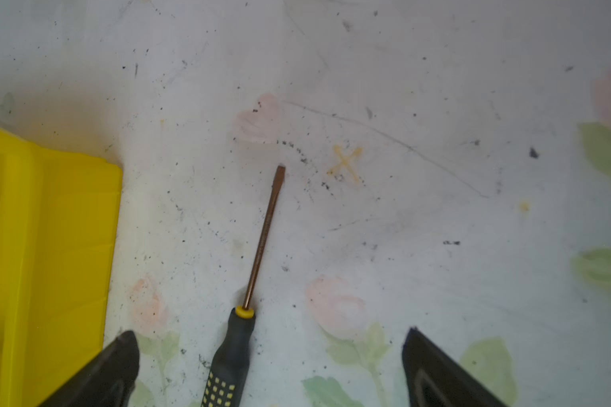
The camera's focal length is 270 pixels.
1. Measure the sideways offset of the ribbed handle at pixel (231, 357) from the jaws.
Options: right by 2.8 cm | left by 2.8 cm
left by 2.8 cm
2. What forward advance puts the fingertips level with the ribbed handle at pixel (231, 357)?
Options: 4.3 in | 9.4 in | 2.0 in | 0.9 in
2.0 in
